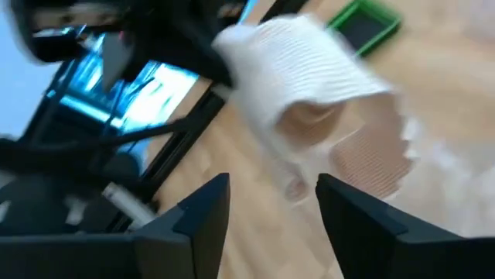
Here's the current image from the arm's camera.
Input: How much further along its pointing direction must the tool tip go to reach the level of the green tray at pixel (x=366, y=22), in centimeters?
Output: 34
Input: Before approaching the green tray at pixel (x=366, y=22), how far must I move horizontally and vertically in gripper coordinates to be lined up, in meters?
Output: 0.17 right, 0.09 up
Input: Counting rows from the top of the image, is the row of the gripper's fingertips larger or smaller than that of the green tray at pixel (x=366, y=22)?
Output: larger
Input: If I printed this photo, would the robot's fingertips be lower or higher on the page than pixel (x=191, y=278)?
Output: higher
